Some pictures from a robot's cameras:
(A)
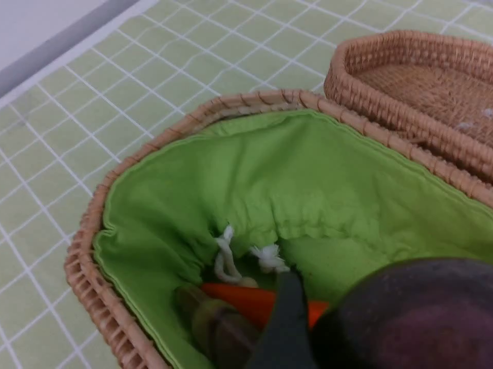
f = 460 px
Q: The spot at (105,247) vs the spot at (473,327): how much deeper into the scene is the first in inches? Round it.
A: 6
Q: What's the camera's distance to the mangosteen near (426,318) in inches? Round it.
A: 3
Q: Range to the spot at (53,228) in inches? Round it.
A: 17
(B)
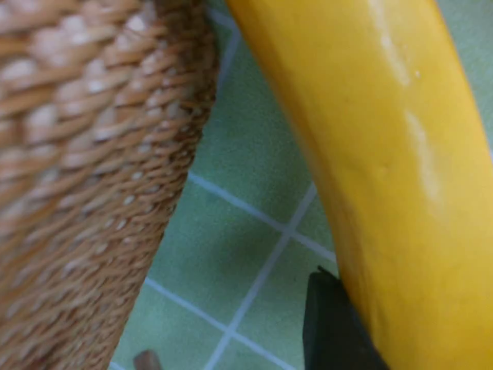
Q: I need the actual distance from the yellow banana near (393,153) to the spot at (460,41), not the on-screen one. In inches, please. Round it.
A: 2
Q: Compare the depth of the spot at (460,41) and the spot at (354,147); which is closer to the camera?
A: spot at (354,147)
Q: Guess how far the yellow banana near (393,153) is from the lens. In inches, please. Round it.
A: 3
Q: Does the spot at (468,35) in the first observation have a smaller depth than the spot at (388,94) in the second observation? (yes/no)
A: No.
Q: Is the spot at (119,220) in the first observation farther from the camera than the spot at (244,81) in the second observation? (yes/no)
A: Yes.
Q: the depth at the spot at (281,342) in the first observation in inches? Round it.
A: 3
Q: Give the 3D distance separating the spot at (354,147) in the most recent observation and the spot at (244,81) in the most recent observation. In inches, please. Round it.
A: 2
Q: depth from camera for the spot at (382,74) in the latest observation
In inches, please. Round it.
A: 3
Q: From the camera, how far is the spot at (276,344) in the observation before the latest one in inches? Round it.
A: 3
